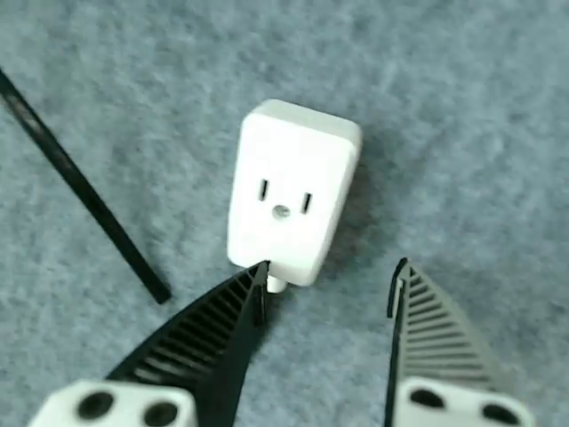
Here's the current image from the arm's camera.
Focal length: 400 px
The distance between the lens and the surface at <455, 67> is 121 mm.
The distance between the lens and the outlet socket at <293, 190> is 124 mm.
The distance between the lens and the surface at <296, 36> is 120 mm.
